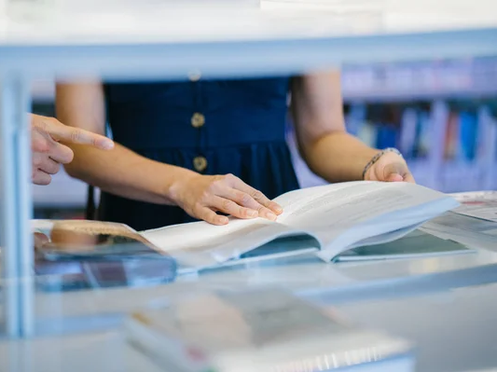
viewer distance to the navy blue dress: 1.68 m.
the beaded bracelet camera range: 1.48 m.
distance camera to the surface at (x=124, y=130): 1.70 m.
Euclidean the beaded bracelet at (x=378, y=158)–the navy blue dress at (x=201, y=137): 0.32 m.
